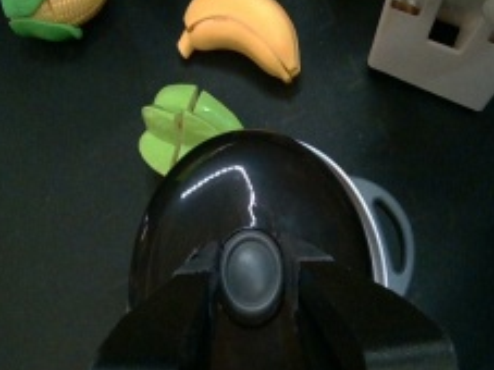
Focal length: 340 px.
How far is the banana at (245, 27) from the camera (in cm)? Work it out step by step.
Actual span ~ 7.8 cm
Edge pixels: (186, 13), (296, 39)
Span in pixels = sqrt((296 - 186)**2 + (39 - 13)**2) = 113 px
Depth = focal length * actual span / span in pixels = 340 * 7.8 / 113 = 23.5 cm
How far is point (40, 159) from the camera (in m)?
0.252
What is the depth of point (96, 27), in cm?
27.3
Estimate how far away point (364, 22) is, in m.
0.235
